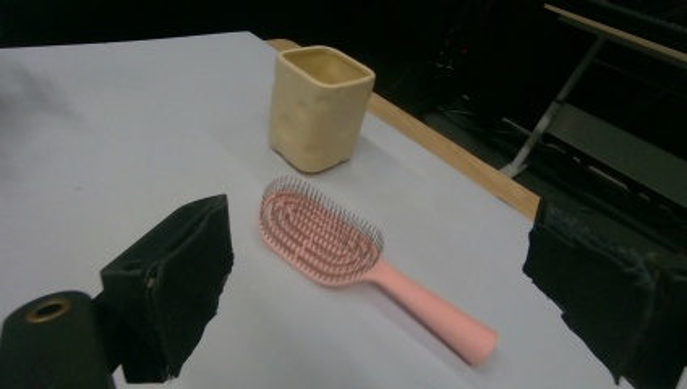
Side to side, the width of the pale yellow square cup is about 98 mm.
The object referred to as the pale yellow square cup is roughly 138 mm long.
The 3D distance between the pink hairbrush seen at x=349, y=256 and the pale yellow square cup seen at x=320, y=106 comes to 143 mm.
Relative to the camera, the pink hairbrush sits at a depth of 305 mm.
